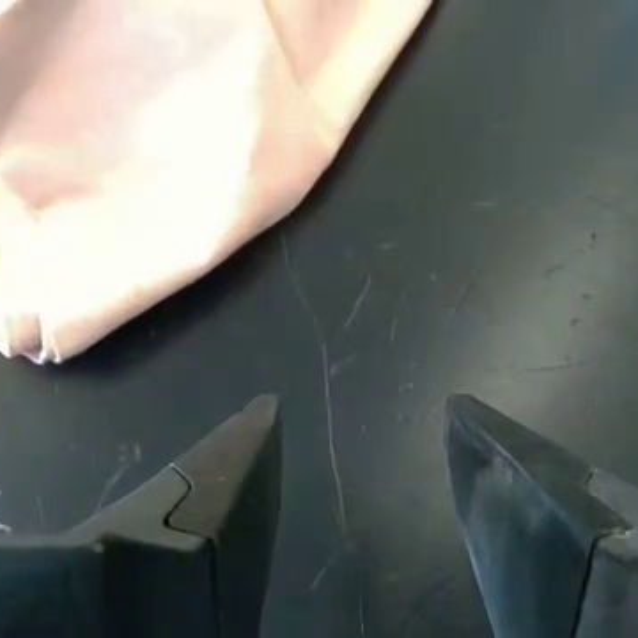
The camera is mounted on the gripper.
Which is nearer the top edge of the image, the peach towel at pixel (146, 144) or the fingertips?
The peach towel at pixel (146, 144).
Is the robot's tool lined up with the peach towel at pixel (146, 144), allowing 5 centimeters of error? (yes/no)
No.
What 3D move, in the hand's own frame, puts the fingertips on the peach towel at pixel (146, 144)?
Left: 6.9 centimeters, then up: 4.6 centimeters, then forward: 10.8 centimeters.
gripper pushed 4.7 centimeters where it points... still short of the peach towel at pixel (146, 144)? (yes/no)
Yes.
